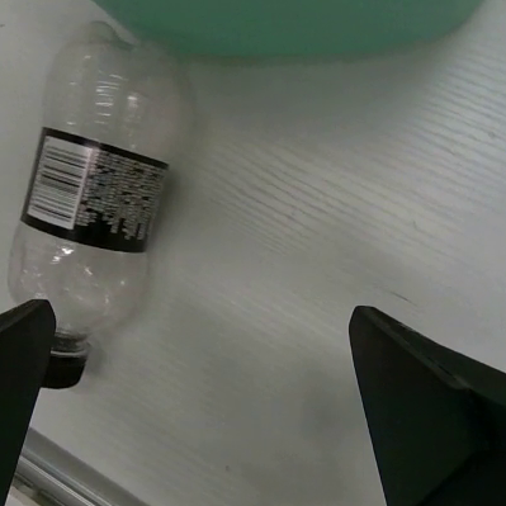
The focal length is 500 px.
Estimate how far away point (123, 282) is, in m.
0.220
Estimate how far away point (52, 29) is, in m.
0.261
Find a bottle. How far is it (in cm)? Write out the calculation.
Pixel: (117, 103)
Endpoints: (47, 386), (132, 45)
Apparent size = √((132 − 47)² + (386 − 45)²) = 351 px
True size ≈ 15.4 cm
Depth = focal length × true size ÷ apparent size = 500 × 15.4 ÷ 351 = 21.9 cm
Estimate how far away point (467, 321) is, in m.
0.219
